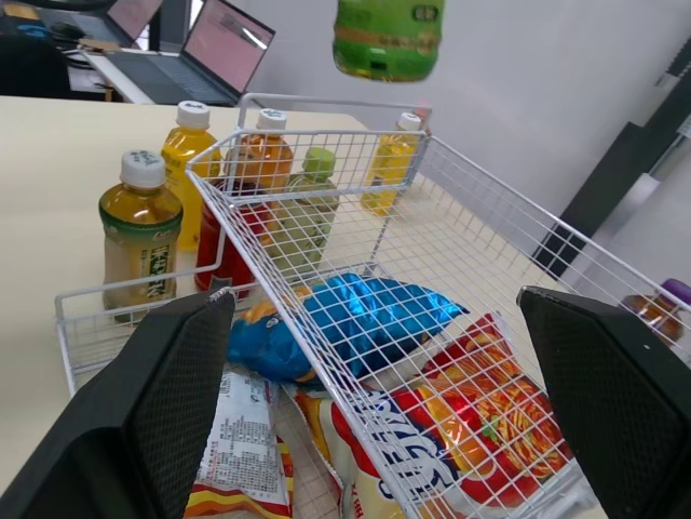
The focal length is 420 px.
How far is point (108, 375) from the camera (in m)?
0.06
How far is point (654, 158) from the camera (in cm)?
69.0
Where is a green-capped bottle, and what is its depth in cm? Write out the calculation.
Position in the image: (387, 40)
Opposite edges: (334, 41), (439, 41)
Apparent span = 439 − 334 = 105 px
Physical span ≈ 5.9 cm
Distance = focal length × physical span / apparent span = 420 × 5.9 / 105 = 23.6 cm
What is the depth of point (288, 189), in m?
0.40
